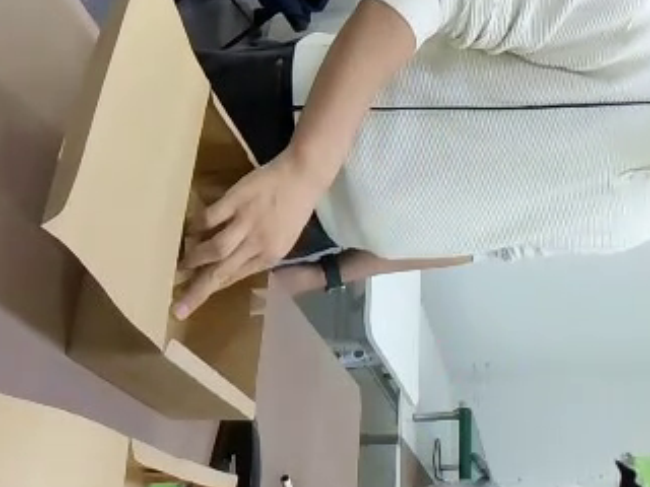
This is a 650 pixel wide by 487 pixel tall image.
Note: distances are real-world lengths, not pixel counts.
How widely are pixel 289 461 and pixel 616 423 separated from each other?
3.129 m

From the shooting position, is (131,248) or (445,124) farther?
(445,124)

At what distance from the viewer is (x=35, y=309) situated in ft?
1.664

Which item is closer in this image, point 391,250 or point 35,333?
point 35,333

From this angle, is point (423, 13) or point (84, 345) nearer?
point (84, 345)

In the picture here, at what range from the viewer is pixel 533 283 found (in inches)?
133.17

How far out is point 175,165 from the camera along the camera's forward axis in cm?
51.6

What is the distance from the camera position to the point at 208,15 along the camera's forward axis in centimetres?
257.9

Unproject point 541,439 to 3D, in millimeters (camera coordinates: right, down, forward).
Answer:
(1144, 1033, 3694)

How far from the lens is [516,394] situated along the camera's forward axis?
3860 mm

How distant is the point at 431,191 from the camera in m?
0.919

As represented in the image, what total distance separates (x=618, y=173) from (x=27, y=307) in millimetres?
692

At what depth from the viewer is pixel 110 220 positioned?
15.65 inches

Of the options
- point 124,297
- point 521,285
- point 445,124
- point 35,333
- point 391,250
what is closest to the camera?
point 124,297

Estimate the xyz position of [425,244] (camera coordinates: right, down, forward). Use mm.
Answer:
(135, 1, 986)

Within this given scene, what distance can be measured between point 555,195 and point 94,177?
2.162ft

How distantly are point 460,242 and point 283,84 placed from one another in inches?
12.32

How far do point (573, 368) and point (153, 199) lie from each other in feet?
12.226

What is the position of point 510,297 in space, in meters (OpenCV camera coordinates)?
(0.896, 0.255, 3.476)

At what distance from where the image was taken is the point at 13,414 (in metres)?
0.362

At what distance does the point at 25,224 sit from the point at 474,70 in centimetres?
55.8

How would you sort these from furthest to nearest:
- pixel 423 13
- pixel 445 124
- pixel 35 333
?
1. pixel 445 124
2. pixel 423 13
3. pixel 35 333

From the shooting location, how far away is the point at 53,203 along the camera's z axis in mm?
339
